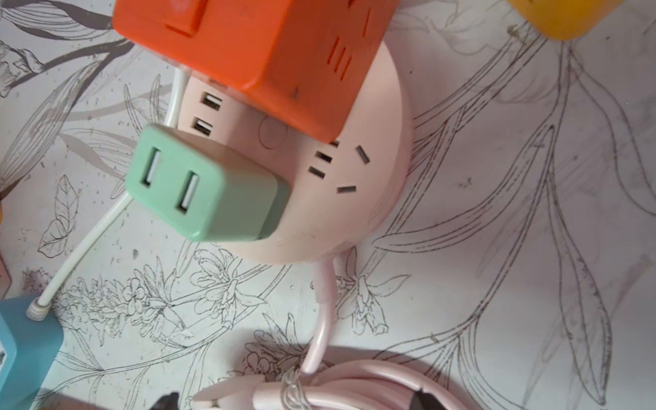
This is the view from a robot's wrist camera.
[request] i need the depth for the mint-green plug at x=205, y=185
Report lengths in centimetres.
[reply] 9.9 cm.
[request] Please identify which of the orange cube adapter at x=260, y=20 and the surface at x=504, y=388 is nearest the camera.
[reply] The orange cube adapter at x=260, y=20.
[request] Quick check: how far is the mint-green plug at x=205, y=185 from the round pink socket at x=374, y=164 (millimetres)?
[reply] 62 mm.
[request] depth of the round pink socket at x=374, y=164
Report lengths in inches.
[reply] 5.0 in.
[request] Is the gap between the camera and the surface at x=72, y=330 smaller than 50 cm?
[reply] Yes.
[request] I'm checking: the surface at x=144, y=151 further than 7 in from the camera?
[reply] No.
